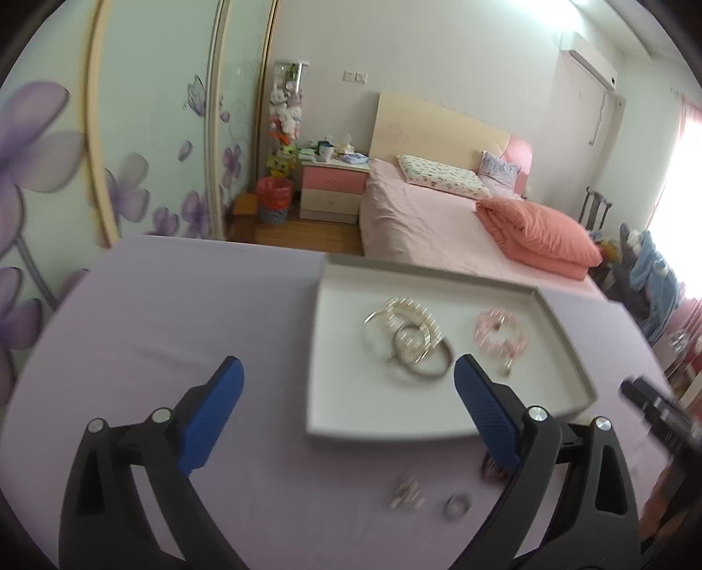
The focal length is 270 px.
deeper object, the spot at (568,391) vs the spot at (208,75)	The spot at (208,75)
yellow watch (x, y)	No yellow watch in this image
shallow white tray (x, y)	(351,412)
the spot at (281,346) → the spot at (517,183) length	255.5 cm
